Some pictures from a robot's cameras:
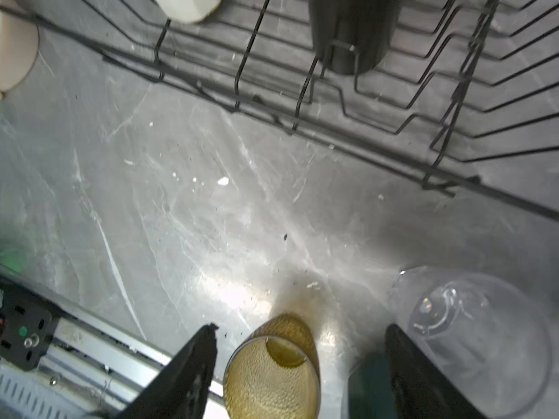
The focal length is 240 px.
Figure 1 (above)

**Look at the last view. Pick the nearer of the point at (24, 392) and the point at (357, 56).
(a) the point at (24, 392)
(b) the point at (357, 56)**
b

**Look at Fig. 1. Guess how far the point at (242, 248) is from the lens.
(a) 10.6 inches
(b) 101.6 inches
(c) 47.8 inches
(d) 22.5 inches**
a

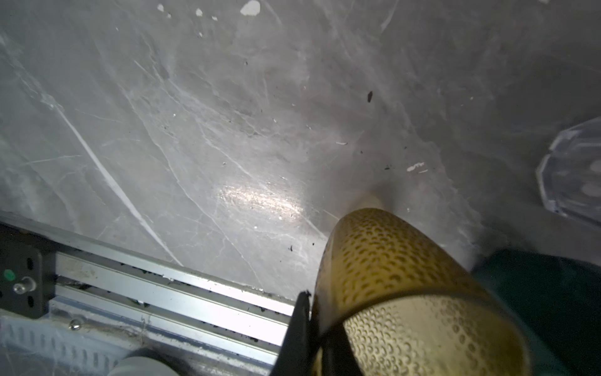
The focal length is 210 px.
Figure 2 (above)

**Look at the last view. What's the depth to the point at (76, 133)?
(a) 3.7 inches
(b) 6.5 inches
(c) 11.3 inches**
b

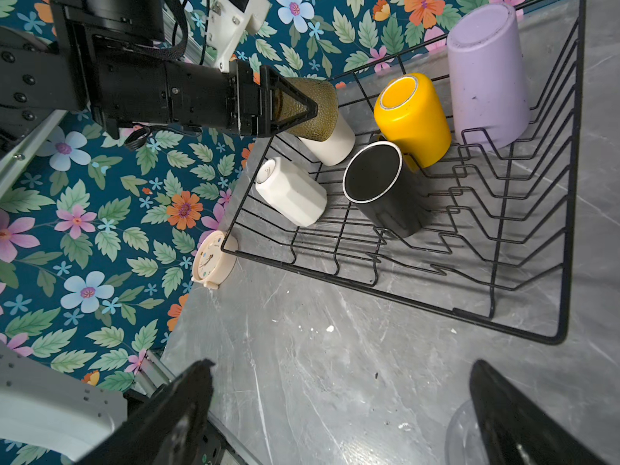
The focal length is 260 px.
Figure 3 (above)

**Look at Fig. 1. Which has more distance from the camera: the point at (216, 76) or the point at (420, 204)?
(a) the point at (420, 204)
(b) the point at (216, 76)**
b

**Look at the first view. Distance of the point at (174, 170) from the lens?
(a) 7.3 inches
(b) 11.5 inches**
b

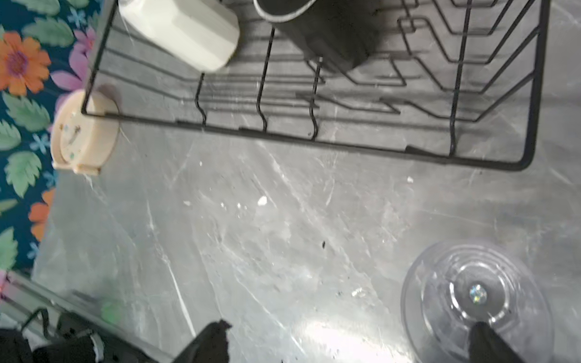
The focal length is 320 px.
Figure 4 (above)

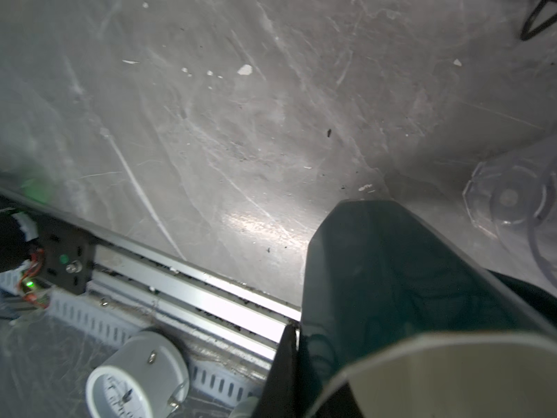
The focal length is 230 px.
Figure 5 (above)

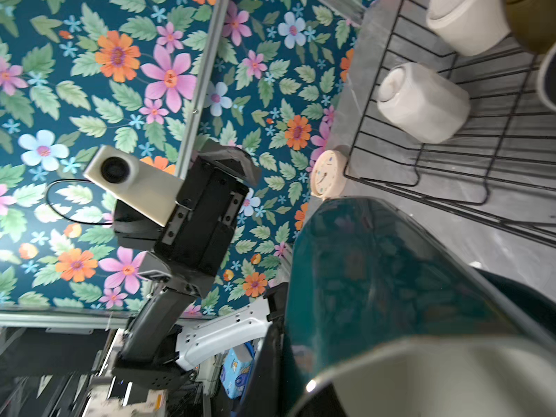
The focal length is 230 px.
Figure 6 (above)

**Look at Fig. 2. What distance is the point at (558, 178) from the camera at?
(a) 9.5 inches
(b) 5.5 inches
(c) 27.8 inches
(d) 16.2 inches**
b

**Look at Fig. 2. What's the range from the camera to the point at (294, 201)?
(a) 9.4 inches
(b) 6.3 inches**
b

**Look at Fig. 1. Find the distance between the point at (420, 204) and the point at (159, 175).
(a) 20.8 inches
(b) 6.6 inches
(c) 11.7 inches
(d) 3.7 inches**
c

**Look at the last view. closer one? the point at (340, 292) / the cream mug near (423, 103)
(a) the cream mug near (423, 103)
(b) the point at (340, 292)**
b

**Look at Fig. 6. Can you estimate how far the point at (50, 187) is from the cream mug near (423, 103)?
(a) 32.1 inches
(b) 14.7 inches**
a

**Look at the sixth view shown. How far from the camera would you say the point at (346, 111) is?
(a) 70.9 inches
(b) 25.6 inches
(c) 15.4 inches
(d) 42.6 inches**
b

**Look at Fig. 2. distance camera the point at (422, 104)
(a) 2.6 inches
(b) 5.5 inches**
b

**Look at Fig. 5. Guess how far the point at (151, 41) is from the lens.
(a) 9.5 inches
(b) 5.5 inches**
a

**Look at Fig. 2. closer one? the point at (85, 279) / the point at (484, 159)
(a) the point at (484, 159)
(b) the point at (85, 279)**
a

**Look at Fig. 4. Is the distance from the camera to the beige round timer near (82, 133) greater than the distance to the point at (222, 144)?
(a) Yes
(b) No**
a

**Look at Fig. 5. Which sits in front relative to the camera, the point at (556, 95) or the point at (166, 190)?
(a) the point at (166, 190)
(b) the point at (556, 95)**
b

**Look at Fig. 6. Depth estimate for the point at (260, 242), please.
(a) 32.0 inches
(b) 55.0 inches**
a

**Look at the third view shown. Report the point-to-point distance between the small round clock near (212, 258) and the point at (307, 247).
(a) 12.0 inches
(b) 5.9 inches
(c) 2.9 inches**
a

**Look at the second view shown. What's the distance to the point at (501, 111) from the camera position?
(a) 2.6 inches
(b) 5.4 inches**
b

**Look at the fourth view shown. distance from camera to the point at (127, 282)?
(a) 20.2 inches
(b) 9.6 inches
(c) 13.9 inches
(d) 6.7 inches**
a

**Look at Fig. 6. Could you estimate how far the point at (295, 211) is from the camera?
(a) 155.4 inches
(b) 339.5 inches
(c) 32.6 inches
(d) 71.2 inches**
c

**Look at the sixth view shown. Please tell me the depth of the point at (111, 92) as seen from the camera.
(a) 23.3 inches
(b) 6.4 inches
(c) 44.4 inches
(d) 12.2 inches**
a

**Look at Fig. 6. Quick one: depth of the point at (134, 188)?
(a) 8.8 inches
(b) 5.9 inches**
a

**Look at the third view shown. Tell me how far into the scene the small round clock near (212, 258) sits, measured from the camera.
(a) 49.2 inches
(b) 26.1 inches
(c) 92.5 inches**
b

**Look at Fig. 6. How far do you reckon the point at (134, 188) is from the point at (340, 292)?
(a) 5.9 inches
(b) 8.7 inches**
b

